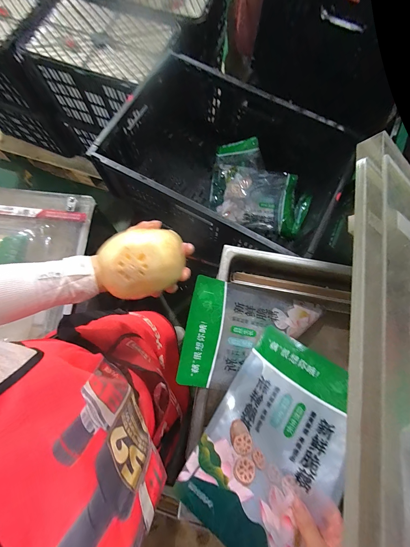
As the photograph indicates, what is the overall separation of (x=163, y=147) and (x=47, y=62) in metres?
0.51

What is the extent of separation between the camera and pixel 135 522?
0.687 feet

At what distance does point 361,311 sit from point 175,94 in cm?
79.9

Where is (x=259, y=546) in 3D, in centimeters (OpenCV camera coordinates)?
(6.7, 33.5, 30.5)

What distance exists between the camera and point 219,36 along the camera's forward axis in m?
1.24

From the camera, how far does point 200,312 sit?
1.544ft

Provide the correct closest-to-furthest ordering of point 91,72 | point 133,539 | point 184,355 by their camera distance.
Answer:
point 133,539 → point 184,355 → point 91,72

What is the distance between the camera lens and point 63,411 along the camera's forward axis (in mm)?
203

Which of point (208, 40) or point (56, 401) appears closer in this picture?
point (56, 401)

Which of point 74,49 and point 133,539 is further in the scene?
point 74,49

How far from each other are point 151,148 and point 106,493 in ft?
2.84

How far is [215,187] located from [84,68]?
61.9 centimetres

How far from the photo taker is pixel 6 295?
0.32 m

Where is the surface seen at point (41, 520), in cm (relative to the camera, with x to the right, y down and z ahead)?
(-10.3, 15.5, 15.6)

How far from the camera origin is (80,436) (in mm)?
203

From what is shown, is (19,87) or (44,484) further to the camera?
(19,87)

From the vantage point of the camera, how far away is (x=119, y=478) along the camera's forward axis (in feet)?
0.71

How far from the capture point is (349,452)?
170 mm

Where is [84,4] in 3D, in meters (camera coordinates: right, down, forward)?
(-0.455, -1.012, 0.935)

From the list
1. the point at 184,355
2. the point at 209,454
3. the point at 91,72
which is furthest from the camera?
the point at 91,72

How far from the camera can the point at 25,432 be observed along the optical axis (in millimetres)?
171

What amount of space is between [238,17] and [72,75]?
719mm

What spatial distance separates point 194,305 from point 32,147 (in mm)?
1505
